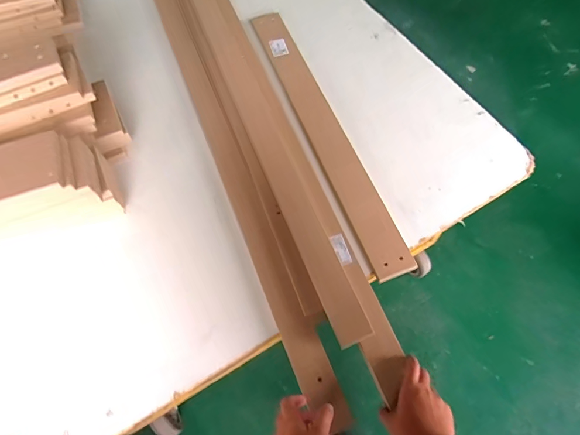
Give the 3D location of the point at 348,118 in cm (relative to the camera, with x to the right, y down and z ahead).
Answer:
(13.4, -22.2, 83.5)

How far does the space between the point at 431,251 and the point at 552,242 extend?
0.436m

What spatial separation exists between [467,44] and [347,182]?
146.6cm

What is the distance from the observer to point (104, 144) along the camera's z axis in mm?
798

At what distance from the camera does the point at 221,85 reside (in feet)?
2.890

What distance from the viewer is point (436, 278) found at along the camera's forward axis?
4.193 feet

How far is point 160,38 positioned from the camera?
99.7 centimetres

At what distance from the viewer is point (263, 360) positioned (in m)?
1.256

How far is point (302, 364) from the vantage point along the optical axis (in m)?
0.617

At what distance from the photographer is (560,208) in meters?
1.281

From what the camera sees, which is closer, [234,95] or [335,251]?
[335,251]

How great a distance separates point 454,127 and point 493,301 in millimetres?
730

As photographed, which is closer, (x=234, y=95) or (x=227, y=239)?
(x=227, y=239)

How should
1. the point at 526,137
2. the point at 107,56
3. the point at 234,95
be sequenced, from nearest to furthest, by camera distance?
the point at 234,95 < the point at 107,56 < the point at 526,137

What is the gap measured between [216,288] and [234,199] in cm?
18.1

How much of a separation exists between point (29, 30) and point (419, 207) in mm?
980

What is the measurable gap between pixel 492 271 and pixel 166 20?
128.9cm

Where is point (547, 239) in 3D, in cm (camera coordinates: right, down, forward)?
(93.2, 7.8, 127.9)

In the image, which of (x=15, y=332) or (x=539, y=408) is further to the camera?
(x=539, y=408)

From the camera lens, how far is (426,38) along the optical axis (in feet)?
6.031

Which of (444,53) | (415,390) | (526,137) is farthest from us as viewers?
(444,53)

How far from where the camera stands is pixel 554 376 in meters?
1.130

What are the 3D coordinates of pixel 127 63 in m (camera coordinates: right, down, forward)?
(-0.398, -0.382, 0.973)
